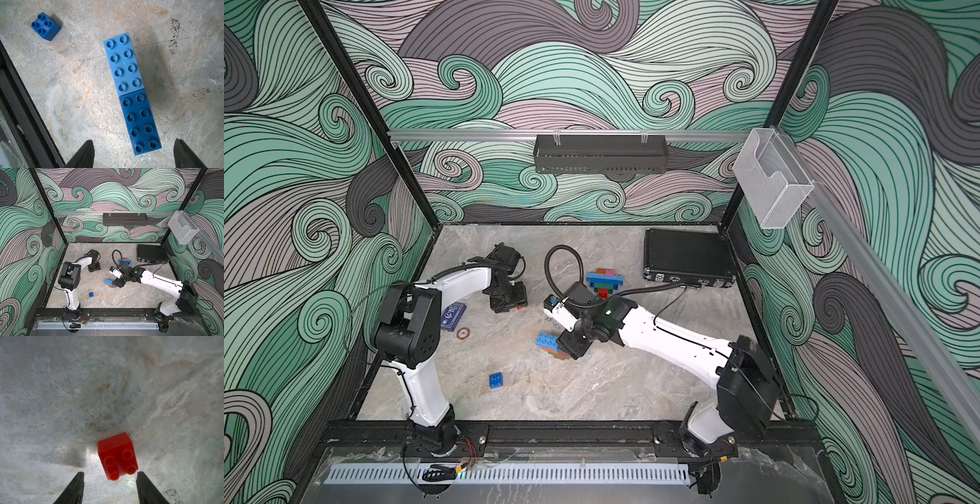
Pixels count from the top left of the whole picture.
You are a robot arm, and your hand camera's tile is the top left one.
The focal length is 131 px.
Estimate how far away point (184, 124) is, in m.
0.216
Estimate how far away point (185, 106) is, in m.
0.217
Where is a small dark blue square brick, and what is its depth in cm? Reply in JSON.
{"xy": [46, 26], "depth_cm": 22.0}
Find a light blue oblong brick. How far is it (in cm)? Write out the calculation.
Location: (124, 62)
Endpoints: (110, 68), (136, 60)
Apparent size = sqrt((136 - 110)^2 + (68 - 60)^2) = 27 px
Real size ≈ 3.1 cm
Depth = focal length * real size / apparent size = 131 * 3.1 / 27 = 15.0 cm
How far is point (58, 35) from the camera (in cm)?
24.2
